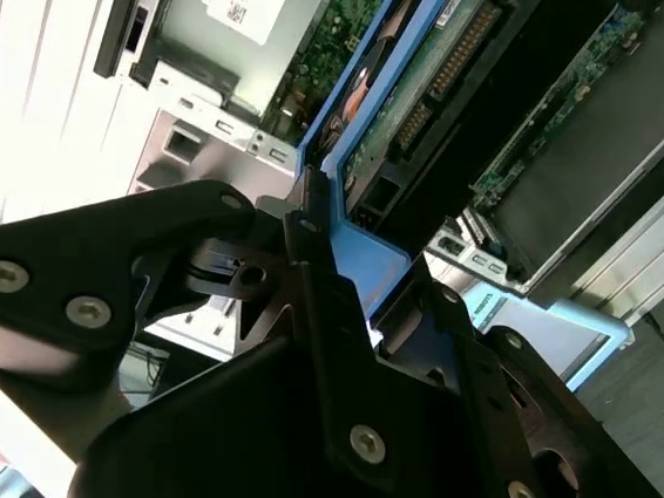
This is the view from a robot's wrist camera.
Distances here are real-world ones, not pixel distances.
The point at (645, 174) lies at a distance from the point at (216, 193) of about 31.5 cm.
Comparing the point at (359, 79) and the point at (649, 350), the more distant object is the point at (649, 350).
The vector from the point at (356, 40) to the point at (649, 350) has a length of 188.1 cm.
